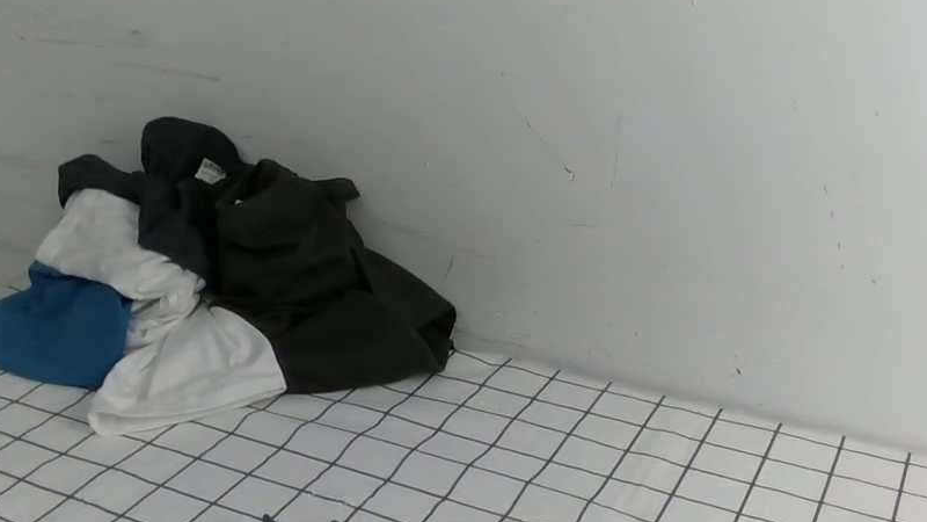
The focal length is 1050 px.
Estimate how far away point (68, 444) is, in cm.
81.9
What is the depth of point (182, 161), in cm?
95.8
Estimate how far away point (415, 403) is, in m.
0.878
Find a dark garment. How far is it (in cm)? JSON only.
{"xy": [352, 320], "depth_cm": 89.2}
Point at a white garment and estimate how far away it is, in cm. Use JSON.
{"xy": [198, 367], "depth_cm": 87.3}
